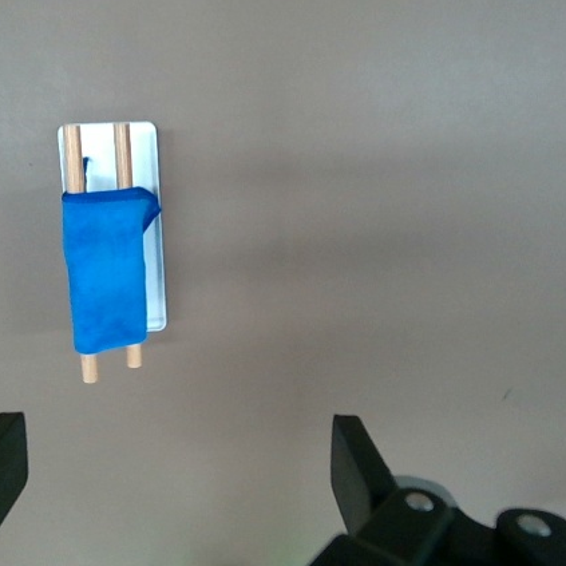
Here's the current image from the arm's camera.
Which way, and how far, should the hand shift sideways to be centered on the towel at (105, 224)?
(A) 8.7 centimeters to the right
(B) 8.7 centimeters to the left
B
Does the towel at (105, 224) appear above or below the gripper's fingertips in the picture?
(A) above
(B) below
A
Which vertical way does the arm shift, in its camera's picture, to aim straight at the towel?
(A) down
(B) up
B
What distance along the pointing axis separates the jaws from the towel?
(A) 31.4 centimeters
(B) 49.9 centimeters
A
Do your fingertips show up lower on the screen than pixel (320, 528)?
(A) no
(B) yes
A
